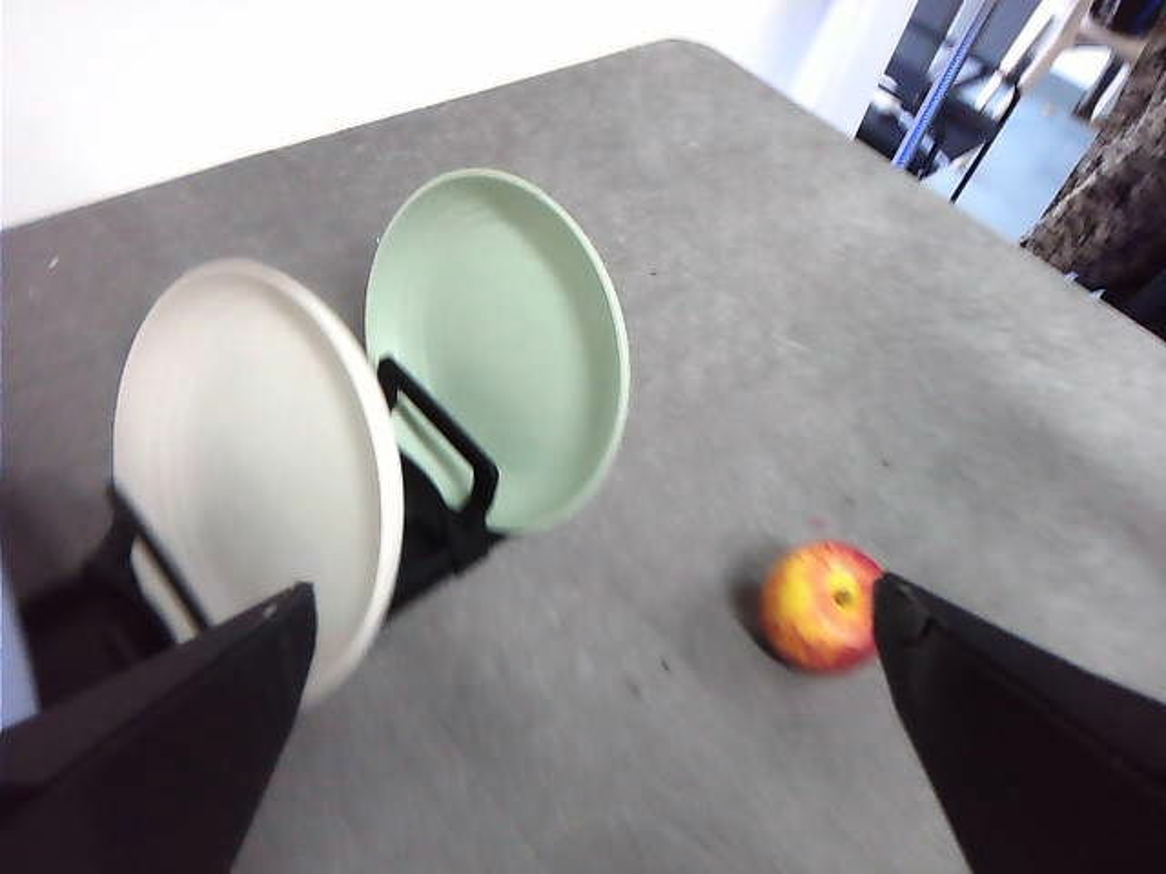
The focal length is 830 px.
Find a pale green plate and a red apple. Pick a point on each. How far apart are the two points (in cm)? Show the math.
Pale green plate: at (492, 301), depth ≈ 48.8 cm
Red apple: at (820, 590), depth ≈ 46.8 cm
Difference in the image plane ≈ 25.1 cm
Depth difference = 48.8 - 46.8 = 2.0 cm
Straight-line distance = √(difference in the image plane² + depth difference²) = √(25.1² + 2.0²) = 25.2 cm
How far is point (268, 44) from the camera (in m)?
0.657
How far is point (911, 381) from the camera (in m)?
0.694
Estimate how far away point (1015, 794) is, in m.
0.097
